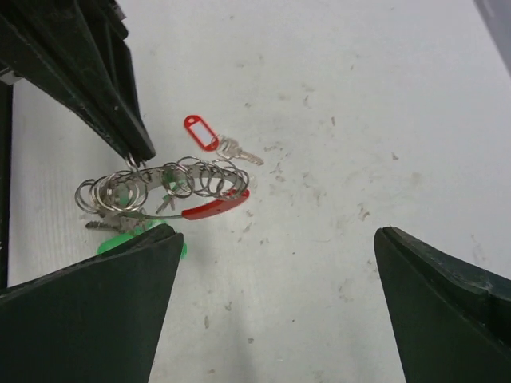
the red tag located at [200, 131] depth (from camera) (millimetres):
385
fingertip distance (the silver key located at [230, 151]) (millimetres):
253
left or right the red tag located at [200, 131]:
left
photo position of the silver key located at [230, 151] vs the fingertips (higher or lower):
higher
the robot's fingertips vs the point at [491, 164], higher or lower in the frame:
lower
